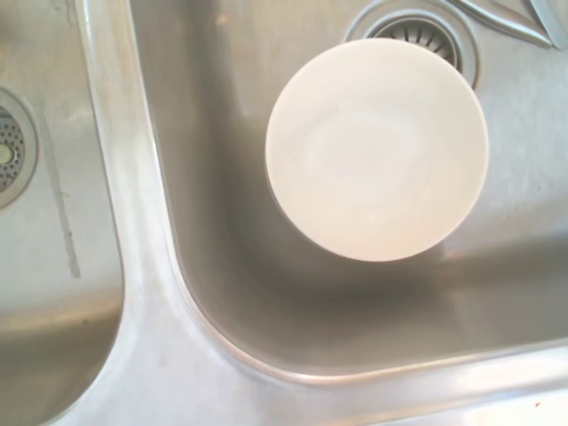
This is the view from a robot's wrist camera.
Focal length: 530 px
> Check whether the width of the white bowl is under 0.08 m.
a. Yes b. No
b
